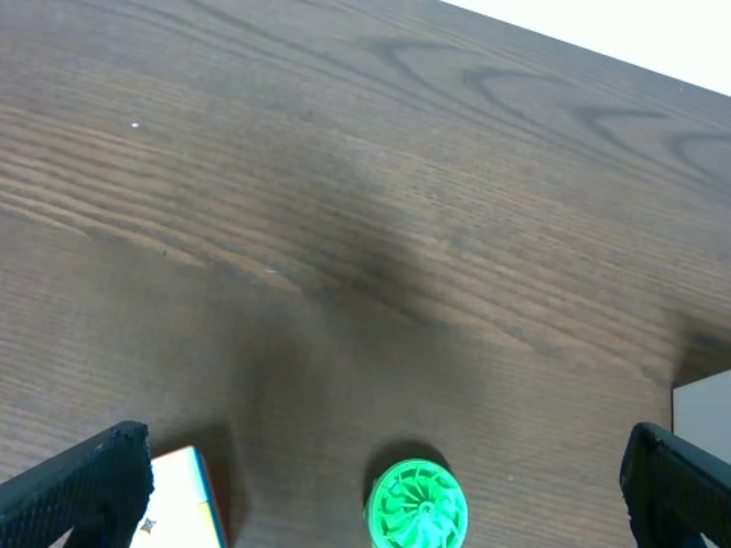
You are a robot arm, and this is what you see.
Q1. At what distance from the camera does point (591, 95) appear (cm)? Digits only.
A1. 46.9

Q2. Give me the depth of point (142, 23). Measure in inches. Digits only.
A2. 15.9

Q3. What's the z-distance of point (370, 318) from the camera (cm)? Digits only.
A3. 32.1

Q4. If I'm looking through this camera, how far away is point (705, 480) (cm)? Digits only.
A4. 7.0

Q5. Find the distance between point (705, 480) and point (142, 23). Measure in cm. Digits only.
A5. 46.7

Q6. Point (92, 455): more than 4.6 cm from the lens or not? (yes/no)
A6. yes

